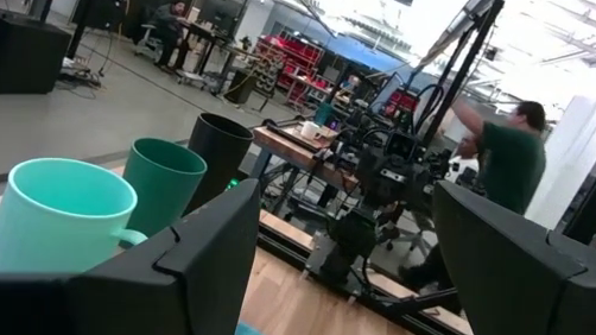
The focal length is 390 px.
Across and up/down, how far is the light turquoise mug from where the TCP is pointing?
A: left: 21.6 cm, then down: 10.5 cm
B: right: 21.6 cm, then down: 10.5 cm
C: left: 21.6 cm, then up: 10.5 cm
D: right: 21.6 cm, then up: 10.5 cm
A
how far should the hand go to the side and up or down to be in front of the handle
A: left: 15.5 cm, then up: 11.0 cm
B: left: 15.5 cm, then down: 11.0 cm
C: right: 15.5 cm, then down: 11.0 cm
D: right: 15.5 cm, then up: 11.0 cm
B
What distance is the dark green cup from the robot's fingertips?
A: 65.1 cm
B: 6.3 cm
C: 13.7 cm
D: 29.8 cm
D
Along the approach axis only, how far from the fingertips to the light turquoise mug?
A: 41.5 cm
B: 27.2 cm
C: 63.2 cm
D: 17.9 cm
D
How far ahead along the tool axis is the handle from the TCP?
A: 14.0 cm
B: 23.4 cm
C: 39.1 cm
A
